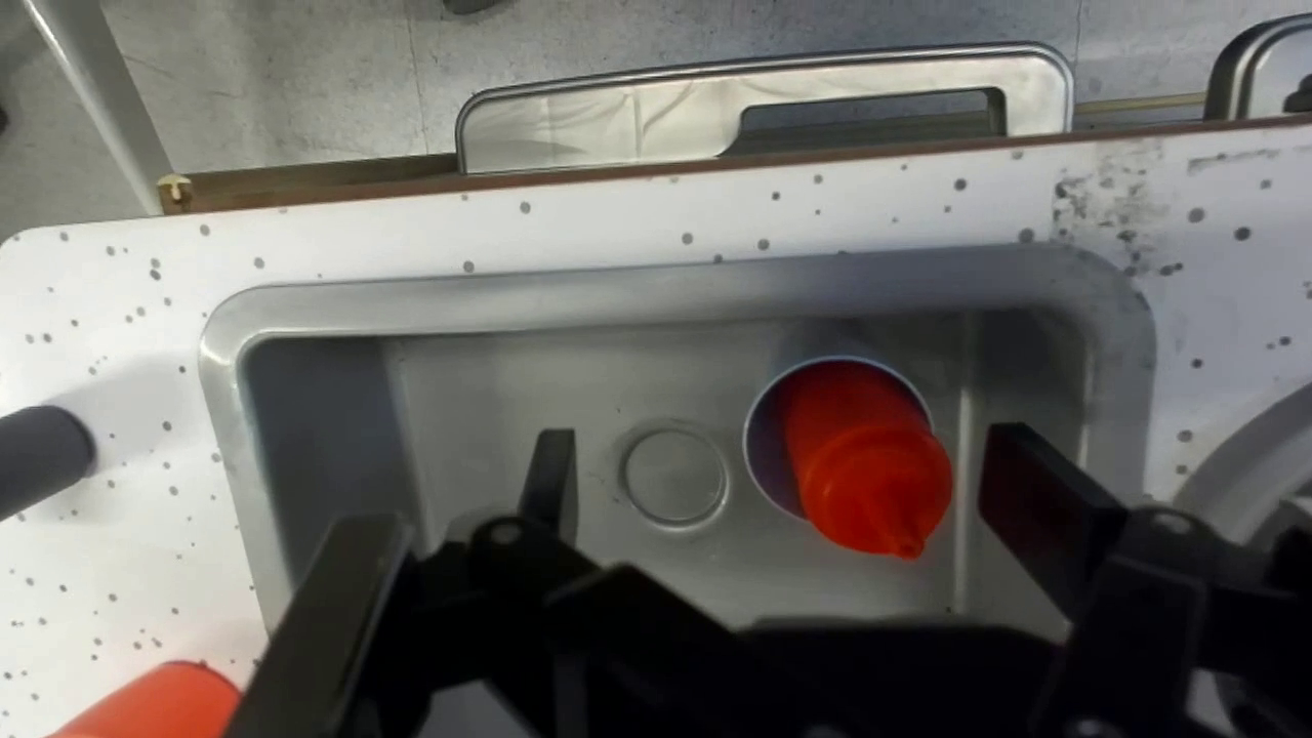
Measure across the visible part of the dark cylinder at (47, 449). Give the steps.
Physical size ≈ 2.7 cm
Opposite edges: (47, 406), (47, 496)
Size in pixels = 496 − 406 = 90 px
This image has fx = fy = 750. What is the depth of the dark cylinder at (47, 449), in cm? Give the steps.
Distance = focal length × physical size ÷ size in pixels = 750 × 2.7 ÷ 90 = 22.5 cm
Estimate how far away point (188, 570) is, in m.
0.249
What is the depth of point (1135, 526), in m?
0.117
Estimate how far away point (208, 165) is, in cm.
81.6
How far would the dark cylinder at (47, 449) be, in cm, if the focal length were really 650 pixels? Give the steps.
Distance = focal length × physical size ÷ size in pixels = 650 × 2.7 ÷ 90 = 19.5 cm
